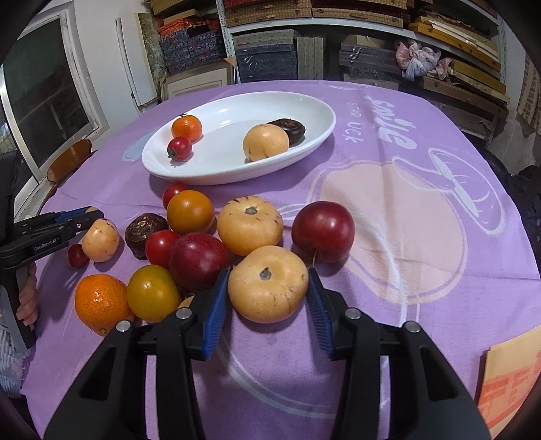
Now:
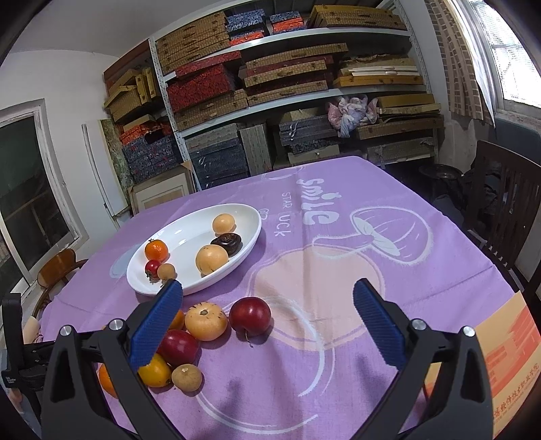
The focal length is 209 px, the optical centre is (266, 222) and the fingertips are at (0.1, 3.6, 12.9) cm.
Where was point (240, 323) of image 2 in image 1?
[313, 237]
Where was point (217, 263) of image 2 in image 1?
[276, 149]
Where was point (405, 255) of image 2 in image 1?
[483, 220]
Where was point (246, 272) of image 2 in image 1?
[311, 170]
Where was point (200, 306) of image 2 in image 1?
[245, 201]
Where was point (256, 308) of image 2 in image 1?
[340, 221]
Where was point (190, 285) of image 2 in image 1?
[230, 170]
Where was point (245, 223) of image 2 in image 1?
[313, 114]
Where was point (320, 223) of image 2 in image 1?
[397, 145]
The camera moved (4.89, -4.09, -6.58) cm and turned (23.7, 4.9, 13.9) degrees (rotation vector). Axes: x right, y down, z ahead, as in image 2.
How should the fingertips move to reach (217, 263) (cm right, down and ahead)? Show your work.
In image 1: (276, 149)
Lens distortion: small
Corrected for the turn = (276, 149) rotated by (-23.7, -4.9, -13.9) degrees = (251, 239)
Disparity in x = 251 - 217 = 34 px
Pixels from centre = 251 - 266 = -15 px
Depth = (focal length * move right - pixels from centre * move ahead) / disparity = (209 * 4.89 - (-15) * (-6.58)) / 34 = (1022.01 - 98.7) / 34 = 923.31 / 34 = 27.2 cm
Right of the camera ~ -6.6 cm
Down from the camera ~ 5.5 cm
Offset = (right, down, depth) - fingertips = (-6.6, 5.5, 27.2) - (0.1, 3.6, 12.9) = (-6.7, 1.9, 14.3) cm
Would closing now pinch that exact spot? no
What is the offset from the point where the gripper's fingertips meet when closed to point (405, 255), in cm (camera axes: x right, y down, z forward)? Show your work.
In image 1: (483, 220)
Lens distortion: too large to triangulate
Depth ~ 21.7 cm
Right of the camera ~ 17.4 cm
Down from the camera ~ 4.1 cm
Offset = (right, down, depth) - fingertips = (17.4, 4.1, 21.7) - (0.1, 3.6, 12.9) = (17.3, 0.5, 8.8) cm
Would closing now pinch that exact spot? no
